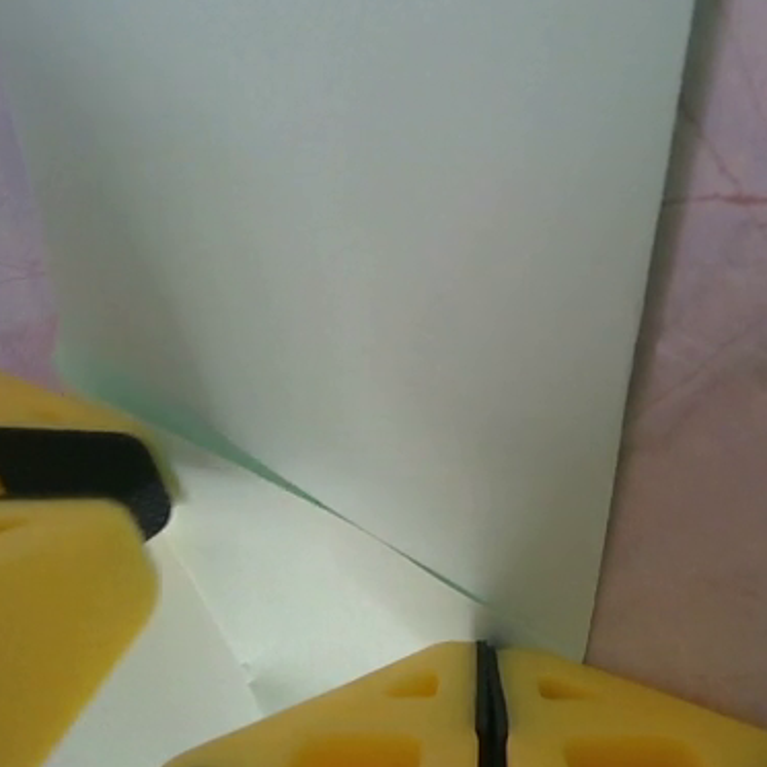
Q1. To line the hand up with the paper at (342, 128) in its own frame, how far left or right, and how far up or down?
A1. left by 14 millimetres and up by 60 millimetres

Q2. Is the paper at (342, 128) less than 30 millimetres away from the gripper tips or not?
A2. no

